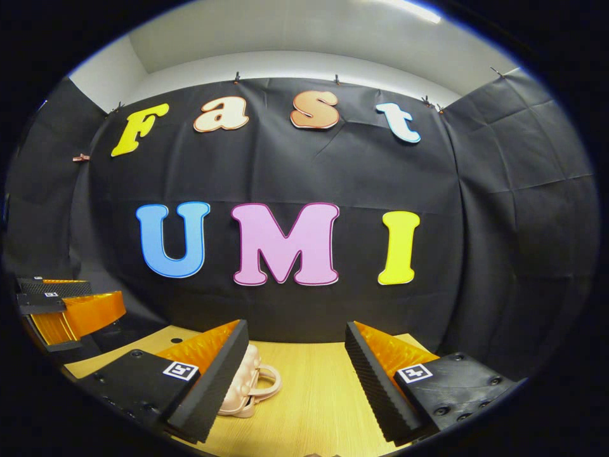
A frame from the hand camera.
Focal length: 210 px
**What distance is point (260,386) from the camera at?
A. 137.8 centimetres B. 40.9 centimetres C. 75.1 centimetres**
B.

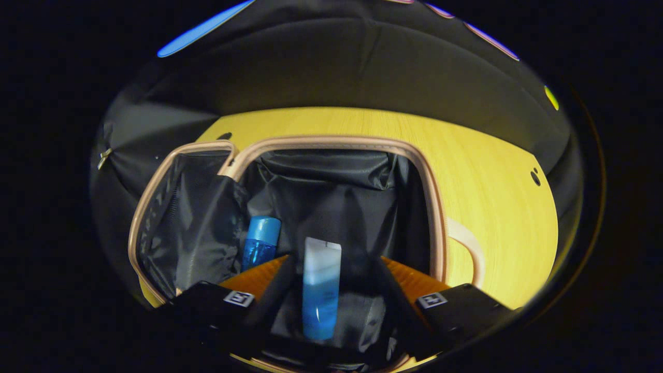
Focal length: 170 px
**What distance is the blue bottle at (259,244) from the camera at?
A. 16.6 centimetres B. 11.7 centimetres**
A.

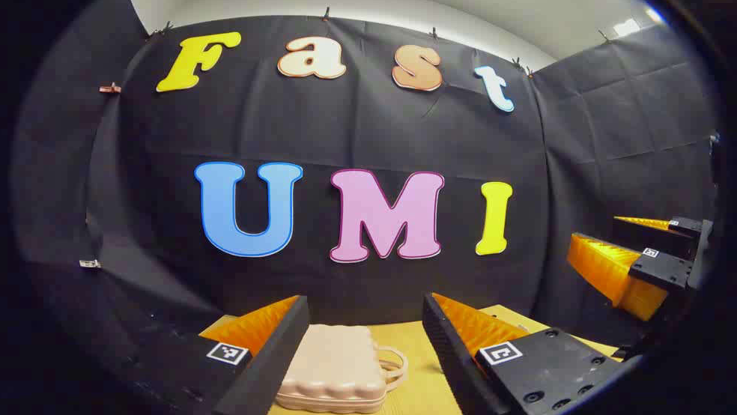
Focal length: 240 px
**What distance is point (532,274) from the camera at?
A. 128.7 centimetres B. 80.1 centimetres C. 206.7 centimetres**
B.

